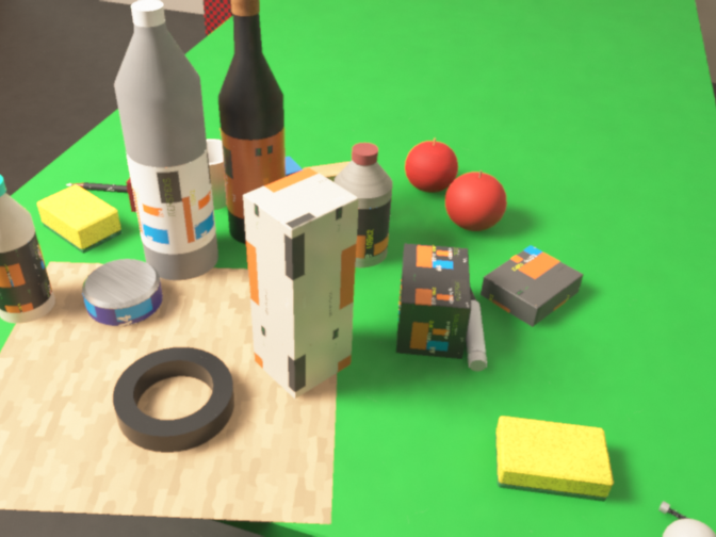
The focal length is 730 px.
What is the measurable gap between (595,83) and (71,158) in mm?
912

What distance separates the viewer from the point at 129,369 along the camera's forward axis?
71.4cm

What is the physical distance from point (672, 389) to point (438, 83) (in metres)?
0.744

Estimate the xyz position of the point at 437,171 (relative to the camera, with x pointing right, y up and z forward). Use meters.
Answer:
(0.107, 0.131, 0.988)

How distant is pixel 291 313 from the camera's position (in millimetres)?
656

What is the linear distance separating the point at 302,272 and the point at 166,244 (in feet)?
0.855

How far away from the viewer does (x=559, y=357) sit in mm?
788

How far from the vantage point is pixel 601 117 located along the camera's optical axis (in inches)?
48.59

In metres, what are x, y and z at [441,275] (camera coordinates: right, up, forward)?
(0.088, -0.007, 0.772)

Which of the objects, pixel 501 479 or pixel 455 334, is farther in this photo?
pixel 455 334

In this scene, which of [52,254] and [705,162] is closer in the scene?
[52,254]

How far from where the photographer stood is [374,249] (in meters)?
0.882

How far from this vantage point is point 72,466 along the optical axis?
651mm

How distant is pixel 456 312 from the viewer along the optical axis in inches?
29.08

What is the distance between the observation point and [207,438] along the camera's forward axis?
676 millimetres

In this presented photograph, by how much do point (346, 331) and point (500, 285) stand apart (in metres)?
0.206

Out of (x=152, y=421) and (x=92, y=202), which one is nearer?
(x=152, y=421)
